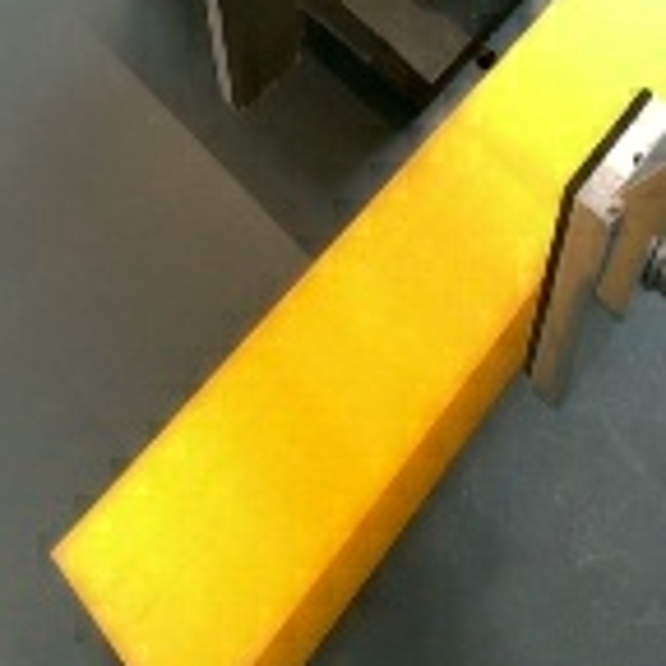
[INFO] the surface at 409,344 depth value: 148 millimetres
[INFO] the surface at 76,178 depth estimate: 213 millimetres
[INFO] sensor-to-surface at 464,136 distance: 170 millimetres
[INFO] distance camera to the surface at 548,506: 173 millimetres
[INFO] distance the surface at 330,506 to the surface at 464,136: 76 millimetres
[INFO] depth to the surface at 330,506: 134 millimetres
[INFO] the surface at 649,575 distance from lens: 166 millimetres
